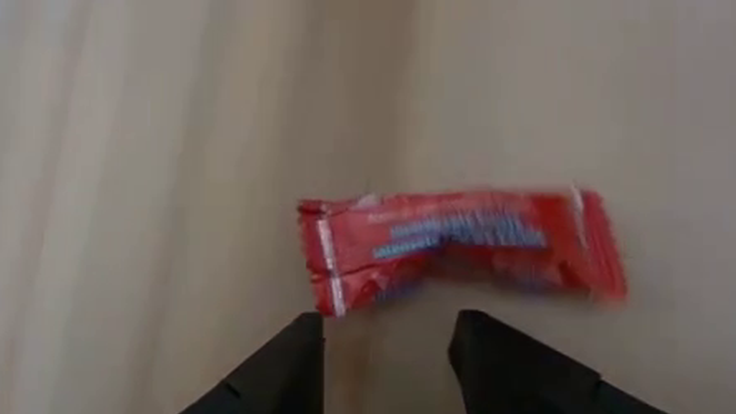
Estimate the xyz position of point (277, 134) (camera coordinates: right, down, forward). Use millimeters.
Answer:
(-21, -16, 122)

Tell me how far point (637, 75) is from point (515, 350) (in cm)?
6.6

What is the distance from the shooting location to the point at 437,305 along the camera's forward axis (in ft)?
0.36

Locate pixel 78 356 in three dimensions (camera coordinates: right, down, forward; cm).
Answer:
(-6.6, 3.4, 11.5)

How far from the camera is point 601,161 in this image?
0.11 meters

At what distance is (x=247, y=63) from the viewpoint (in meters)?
0.13

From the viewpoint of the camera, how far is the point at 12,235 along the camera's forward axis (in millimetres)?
124

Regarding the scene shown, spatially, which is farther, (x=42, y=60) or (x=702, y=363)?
(x=42, y=60)

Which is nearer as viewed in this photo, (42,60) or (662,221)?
(662,221)

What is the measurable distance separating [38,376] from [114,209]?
0.138 ft

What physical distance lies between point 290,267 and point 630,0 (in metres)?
0.09

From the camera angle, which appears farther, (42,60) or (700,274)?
(42,60)

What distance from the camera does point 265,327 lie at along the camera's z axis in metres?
0.11

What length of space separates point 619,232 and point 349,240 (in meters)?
0.05

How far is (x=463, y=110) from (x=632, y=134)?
0.03 meters

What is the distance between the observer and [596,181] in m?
0.11

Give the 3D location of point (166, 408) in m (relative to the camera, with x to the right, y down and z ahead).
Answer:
(-0.044, 0.043, 0.110)

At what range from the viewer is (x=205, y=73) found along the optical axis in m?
0.13

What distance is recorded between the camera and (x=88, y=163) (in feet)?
0.41

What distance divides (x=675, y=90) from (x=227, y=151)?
0.10 metres

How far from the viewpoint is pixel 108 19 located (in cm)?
13.5
